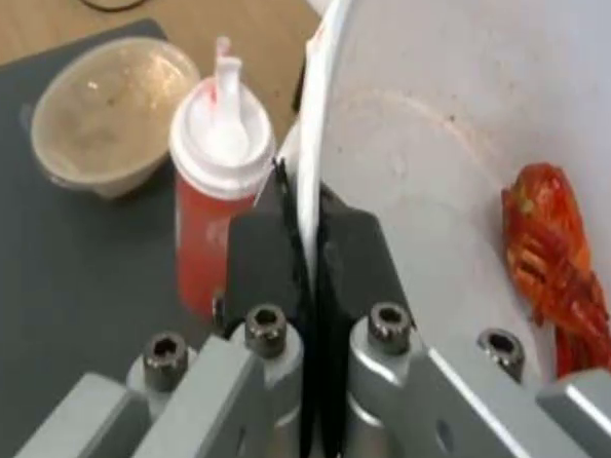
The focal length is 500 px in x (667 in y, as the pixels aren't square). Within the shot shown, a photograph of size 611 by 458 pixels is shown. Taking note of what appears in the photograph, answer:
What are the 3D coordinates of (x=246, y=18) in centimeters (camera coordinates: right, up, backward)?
(-9.7, 25.7, -79.8)

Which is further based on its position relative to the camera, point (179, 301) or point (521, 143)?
point (179, 301)

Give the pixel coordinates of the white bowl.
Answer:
(537,109)

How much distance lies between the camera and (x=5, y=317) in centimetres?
46.5

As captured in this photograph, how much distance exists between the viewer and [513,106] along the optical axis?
0.745ft

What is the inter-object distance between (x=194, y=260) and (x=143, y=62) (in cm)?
25.0

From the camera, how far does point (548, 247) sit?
0.220m

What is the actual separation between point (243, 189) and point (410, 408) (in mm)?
314

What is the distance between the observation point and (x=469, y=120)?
8.97 inches

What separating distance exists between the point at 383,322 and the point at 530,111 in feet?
0.554

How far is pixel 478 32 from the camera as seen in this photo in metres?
0.210

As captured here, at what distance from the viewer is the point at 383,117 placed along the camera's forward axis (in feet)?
0.679

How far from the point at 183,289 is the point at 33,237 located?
0.173 metres

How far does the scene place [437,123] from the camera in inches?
8.77

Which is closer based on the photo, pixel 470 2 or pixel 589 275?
pixel 470 2

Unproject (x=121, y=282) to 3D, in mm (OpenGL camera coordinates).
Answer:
(-198, -43, -518)

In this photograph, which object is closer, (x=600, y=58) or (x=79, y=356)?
(x=600, y=58)

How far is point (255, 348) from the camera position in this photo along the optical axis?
89mm
